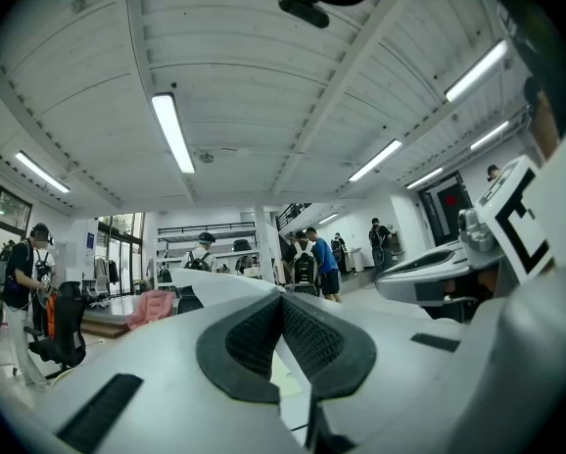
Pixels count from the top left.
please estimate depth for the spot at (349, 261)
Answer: 5.1 m
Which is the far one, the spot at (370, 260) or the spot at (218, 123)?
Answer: the spot at (370, 260)
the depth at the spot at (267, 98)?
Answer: 1.3 m
